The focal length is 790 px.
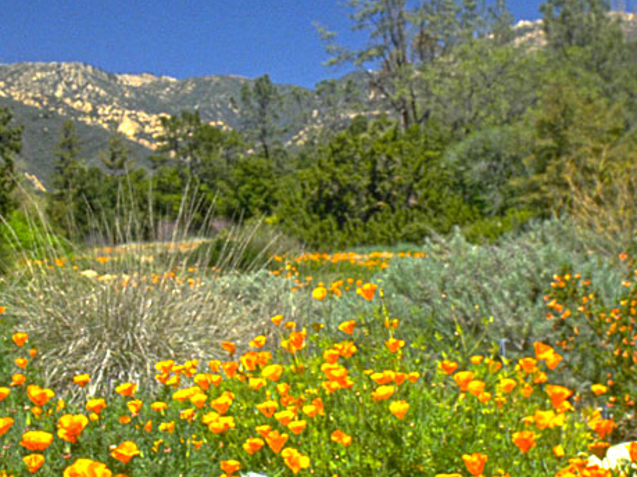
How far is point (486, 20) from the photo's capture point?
25.8 meters

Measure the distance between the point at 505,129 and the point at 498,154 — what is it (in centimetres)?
105

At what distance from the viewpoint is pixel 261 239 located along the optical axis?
360 inches

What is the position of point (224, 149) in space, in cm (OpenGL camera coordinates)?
(-460, 433, -3730)

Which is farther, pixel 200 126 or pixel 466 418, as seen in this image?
pixel 200 126

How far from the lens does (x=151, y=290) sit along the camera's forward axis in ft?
16.0

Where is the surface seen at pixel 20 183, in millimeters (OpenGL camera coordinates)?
(-2561, 473, -6548)

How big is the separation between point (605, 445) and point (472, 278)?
3339 mm

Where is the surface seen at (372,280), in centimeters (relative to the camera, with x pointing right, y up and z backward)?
(42, -33, -648)

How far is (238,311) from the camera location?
5.17 meters

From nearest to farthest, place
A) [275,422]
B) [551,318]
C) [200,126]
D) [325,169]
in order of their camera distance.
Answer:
[275,422] < [551,318] < [325,169] < [200,126]

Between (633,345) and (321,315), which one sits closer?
(633,345)

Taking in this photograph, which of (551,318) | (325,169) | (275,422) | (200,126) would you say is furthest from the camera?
(200,126)

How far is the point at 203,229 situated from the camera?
6136 mm

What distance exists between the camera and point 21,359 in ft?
9.85

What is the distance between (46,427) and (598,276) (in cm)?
414

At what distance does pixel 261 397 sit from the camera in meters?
3.21

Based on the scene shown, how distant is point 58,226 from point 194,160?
30207mm

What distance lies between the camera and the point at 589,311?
15.4 feet

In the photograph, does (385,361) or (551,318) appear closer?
(385,361)

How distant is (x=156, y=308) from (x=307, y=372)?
1.57 metres

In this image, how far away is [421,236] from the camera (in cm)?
1252

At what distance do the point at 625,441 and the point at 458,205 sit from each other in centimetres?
992
